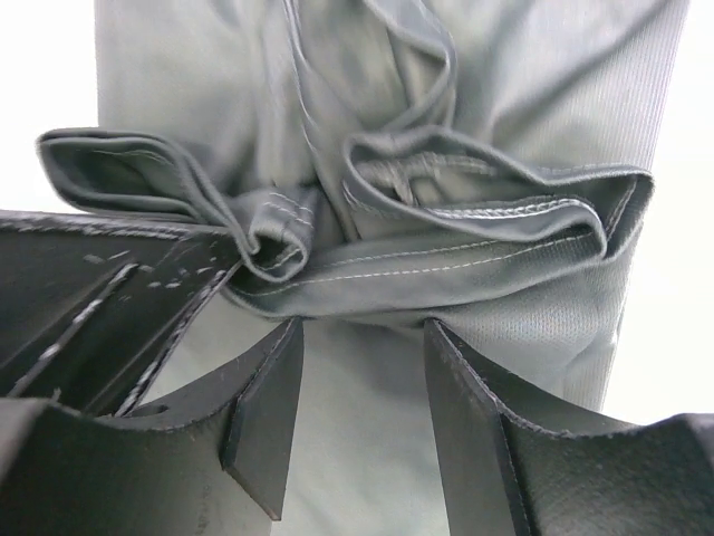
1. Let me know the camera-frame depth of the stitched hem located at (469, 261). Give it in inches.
5.4 in
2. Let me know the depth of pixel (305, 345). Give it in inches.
7.6 in
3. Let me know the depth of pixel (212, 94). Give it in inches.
7.1 in
